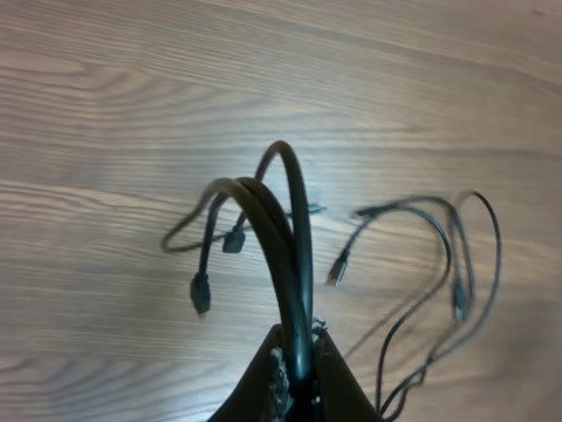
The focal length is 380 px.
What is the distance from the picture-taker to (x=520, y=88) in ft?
1.540

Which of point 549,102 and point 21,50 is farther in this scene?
point 549,102

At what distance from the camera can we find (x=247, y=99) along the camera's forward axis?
41.1 cm

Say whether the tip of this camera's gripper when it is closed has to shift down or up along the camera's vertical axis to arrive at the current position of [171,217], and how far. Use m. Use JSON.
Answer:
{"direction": "up", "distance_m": 0.027}

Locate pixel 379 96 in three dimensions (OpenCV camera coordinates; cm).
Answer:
(11.5, -13.3, 43.6)

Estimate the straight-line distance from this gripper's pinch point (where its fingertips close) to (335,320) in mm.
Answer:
338

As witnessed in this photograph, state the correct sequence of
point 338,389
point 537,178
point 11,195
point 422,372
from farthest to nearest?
1. point 537,178
2. point 422,372
3. point 11,195
4. point 338,389

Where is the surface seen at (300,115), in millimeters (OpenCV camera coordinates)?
(22, -105, 420)

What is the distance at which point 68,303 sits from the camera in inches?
14.77

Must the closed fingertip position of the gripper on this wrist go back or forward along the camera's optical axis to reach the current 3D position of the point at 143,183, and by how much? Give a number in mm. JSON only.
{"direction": "forward", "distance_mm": 295}

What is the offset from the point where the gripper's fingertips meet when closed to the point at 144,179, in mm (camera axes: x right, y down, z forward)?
(-141, -65, 296)

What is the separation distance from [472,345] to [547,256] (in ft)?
0.507

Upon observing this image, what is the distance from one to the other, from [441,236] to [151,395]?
14.16 inches

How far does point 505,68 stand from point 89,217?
0.516m

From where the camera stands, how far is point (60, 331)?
1.225ft

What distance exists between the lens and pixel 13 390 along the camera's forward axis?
36.6 cm

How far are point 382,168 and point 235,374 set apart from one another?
27.5 centimetres

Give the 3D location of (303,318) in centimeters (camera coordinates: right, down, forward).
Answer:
(0.4, 2.0, 7.2)

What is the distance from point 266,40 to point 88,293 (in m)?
0.318

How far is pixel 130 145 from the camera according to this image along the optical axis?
39.0cm

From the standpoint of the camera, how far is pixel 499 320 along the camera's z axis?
1.480 feet

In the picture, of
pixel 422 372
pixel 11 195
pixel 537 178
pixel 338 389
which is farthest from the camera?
pixel 537 178

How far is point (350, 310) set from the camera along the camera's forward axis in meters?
0.421

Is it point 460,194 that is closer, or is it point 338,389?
point 338,389

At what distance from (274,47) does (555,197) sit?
0.403 metres

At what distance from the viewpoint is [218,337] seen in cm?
39.6

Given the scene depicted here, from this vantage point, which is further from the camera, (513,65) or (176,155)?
(513,65)
